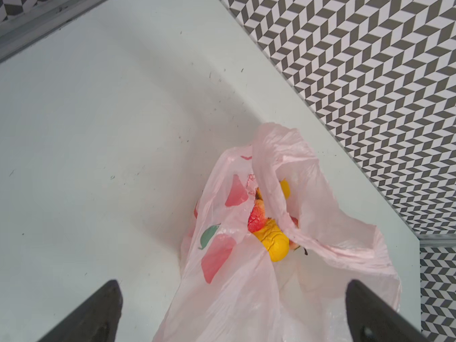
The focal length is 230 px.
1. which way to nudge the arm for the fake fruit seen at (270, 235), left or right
right
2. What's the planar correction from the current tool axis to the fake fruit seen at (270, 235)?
right 0.090 meters, down 0.182 meters
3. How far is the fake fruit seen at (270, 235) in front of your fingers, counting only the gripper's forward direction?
0.200 meters
